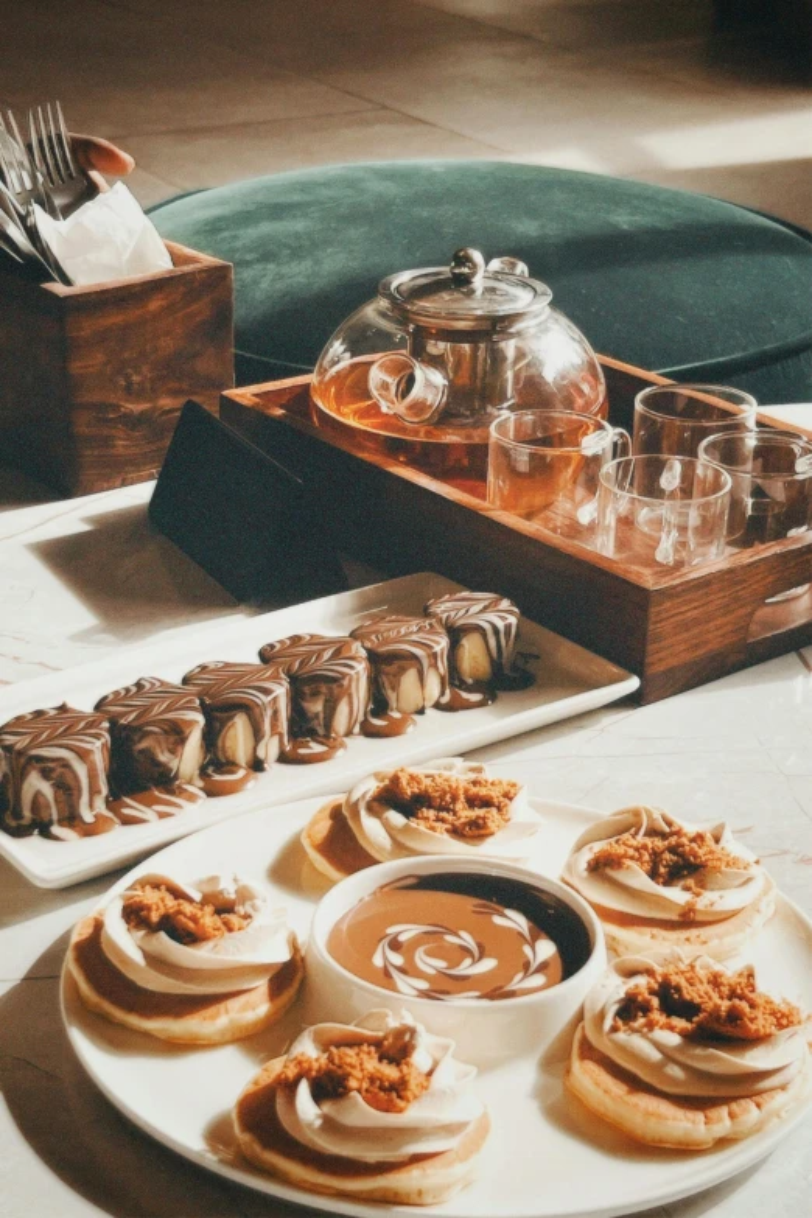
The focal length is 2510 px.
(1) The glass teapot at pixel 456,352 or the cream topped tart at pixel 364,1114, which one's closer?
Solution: cream topped tart
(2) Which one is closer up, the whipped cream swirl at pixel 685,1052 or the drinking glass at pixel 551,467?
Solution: whipped cream swirl
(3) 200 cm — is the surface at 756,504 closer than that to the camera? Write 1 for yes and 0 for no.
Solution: 1
